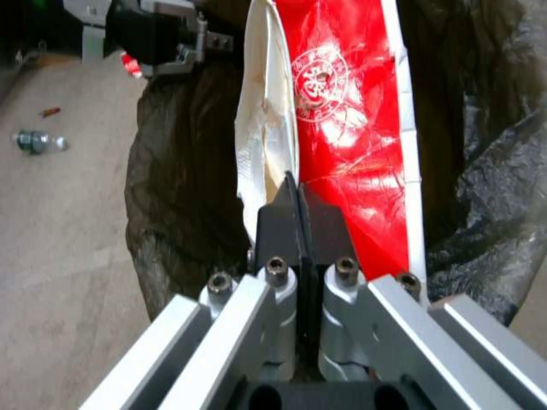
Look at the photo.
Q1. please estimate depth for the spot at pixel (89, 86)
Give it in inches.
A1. 56.7 inches.

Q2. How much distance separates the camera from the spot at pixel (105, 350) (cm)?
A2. 58.4 centimetres.

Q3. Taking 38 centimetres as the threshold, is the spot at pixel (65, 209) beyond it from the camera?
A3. Yep.

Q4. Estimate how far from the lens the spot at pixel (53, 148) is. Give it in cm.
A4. 111.0 centimetres.

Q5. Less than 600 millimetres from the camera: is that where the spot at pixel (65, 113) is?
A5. Nope.

